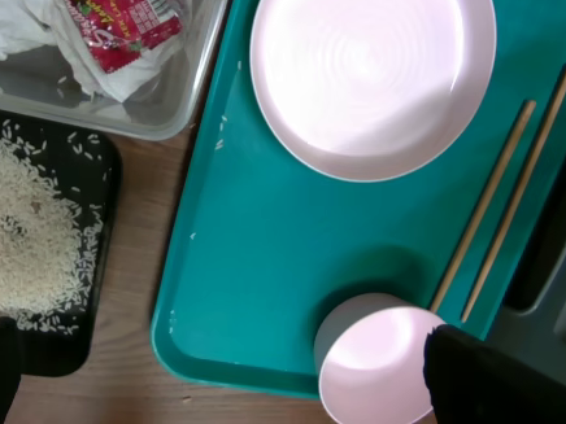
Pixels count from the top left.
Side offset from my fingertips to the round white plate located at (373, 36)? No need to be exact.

right: 11 cm

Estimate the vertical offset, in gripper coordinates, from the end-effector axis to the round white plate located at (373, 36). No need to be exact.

up: 4 cm

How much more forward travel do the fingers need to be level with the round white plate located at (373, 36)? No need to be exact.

27 cm

